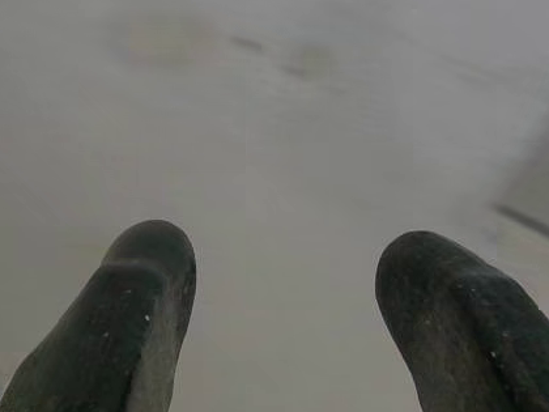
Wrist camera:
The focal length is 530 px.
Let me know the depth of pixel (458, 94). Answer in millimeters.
344 millimetres.
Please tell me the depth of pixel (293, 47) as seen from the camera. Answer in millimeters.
362 millimetres.
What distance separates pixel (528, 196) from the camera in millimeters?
353 millimetres.
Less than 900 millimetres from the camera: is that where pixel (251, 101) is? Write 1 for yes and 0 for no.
1
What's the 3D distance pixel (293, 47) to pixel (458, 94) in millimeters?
112 millimetres.
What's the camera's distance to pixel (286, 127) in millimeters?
383 millimetres.
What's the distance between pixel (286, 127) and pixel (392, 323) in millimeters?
294 millimetres.
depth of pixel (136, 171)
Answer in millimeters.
429 millimetres.
